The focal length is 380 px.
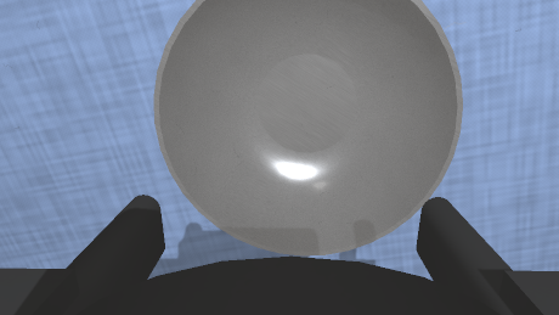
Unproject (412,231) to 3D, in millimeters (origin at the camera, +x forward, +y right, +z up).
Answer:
(293, 106, -59)

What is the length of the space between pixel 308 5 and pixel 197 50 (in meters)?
0.07

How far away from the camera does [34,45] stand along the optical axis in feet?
0.87

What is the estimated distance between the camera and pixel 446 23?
0.24 m

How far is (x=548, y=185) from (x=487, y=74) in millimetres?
100

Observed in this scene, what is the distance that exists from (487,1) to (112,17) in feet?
0.79

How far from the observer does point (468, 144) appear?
26.5 cm

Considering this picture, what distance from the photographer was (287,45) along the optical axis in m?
0.25

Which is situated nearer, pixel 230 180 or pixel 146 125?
pixel 230 180

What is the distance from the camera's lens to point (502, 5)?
0.763ft

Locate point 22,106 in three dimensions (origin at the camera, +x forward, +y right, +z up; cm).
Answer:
(28.2, -18.5, 3.6)

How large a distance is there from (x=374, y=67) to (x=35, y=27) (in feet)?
0.74

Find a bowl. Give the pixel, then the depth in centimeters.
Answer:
(308, 103), 26.0 centimeters

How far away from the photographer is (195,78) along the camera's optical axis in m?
0.23

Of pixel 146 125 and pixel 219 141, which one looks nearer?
pixel 219 141

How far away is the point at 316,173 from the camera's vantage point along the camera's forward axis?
27.3 cm

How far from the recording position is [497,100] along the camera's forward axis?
253mm
